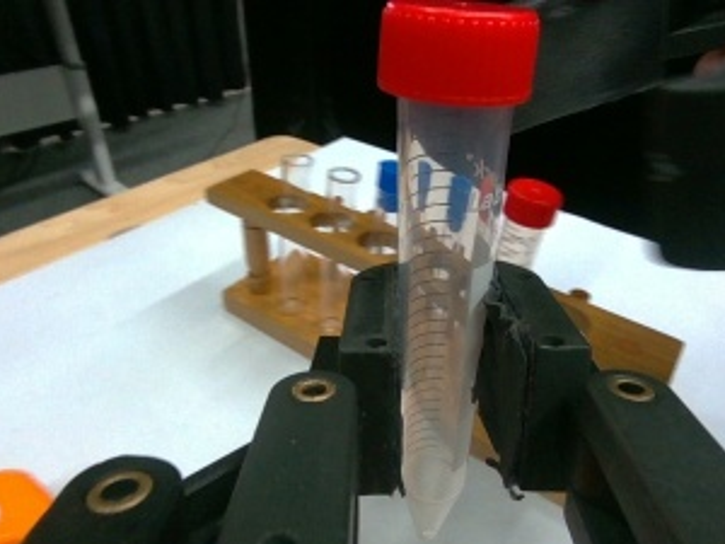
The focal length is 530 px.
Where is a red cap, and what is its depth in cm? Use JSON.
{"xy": [457, 54], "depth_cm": 5.7}
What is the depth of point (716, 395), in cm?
30.1
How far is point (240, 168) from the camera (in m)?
0.547
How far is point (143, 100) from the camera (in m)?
2.125
